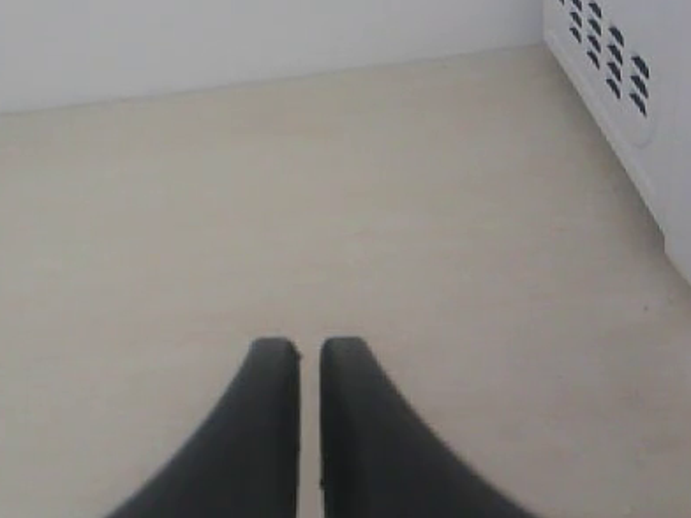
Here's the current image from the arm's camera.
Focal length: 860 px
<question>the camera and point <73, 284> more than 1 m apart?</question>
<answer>no</answer>
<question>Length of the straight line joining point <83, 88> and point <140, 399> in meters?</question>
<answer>around 0.332 m</answer>
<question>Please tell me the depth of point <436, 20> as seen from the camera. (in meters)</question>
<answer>around 0.622 m</answer>
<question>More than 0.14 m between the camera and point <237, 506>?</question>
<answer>no</answer>
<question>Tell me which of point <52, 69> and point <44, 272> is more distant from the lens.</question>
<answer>point <52, 69></answer>
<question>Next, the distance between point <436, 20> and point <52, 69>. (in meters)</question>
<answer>around 0.284 m</answer>
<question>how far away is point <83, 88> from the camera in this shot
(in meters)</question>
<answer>around 0.636 m</answer>
